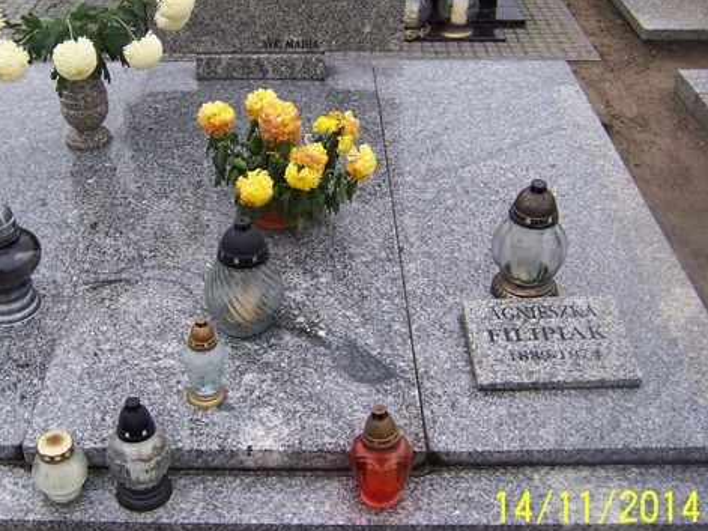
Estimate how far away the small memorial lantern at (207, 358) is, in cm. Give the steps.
Opposite edges: (202, 317), (206, 409)
Physical size: about 18.9 cm
Size in the image = sqrt((206 - 202)^2 + (409 - 317)^2) = 92 px
Focal length: about 920 px
Depth = focal length * physical size / size in the image = 920 * 18.9 / 92 = 189.0 cm
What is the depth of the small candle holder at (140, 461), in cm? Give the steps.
Opposite edges: (127, 397), (150, 511)
Physical size: about 22.0 cm
Size in the image = sqrt((150 - 127)^2 + (511 - 397)^2) = 116 px
Depth = focal length * physical size / size in the image = 920 * 22.0 / 116 = 174.5 cm
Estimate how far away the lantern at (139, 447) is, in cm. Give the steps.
Opposite edges: (131, 397), (143, 512)
Physical size: about 22.0 cm
Size in the image = sqrt((143 - 131)^2 + (512 - 397)^2) = 116 px
Depth = focal length * physical size / size in the image = 920 * 22.0 / 116 = 174.5 cm
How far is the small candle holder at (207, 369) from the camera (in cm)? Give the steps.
Opposite edges: (202, 317), (206, 409)
Physical size: about 18.9 cm
Size in the image = sqrt((206 - 202)^2 + (409 - 317)^2) = 92 px
Depth = focal length * physical size / size in the image = 920 * 18.9 / 92 = 189.0 cm
